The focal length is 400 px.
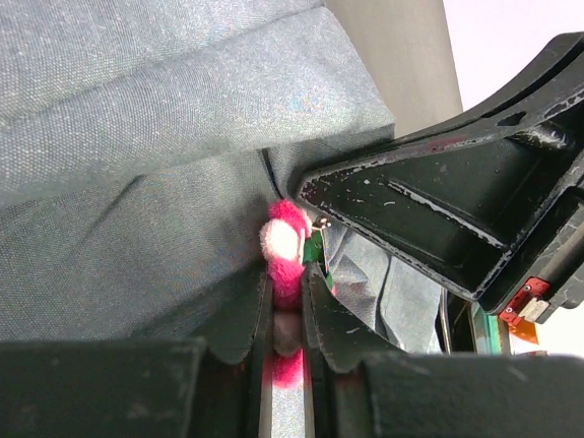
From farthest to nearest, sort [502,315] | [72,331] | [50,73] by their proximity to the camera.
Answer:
[502,315] → [72,331] → [50,73]

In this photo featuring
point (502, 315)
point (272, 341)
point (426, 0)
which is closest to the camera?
point (272, 341)

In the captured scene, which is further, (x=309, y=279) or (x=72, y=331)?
(x=309, y=279)

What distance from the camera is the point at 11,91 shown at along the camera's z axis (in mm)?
66

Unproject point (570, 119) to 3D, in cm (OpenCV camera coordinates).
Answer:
(9.3, -3.3, 13.3)

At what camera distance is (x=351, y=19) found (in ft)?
0.853

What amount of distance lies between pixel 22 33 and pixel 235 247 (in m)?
0.089

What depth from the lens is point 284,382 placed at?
0.132 m

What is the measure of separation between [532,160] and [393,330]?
0.146m

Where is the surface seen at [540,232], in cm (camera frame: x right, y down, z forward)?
(8.6, 0.5, 13.8)

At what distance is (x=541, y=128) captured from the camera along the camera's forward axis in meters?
0.133

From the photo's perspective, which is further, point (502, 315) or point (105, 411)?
point (502, 315)

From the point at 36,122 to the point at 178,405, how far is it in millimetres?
59

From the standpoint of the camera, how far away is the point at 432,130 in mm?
158

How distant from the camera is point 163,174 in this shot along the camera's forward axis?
12.1 centimetres

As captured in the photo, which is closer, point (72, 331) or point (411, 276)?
point (72, 331)

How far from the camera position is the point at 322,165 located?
16.3cm

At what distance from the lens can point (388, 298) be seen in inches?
10.01

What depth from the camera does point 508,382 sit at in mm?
32

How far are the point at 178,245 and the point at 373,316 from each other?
0.127 metres

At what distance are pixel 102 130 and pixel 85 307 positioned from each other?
0.155 feet

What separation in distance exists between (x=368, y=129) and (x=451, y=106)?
382mm

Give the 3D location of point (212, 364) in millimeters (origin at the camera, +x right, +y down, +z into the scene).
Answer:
(-8, 15, 42)
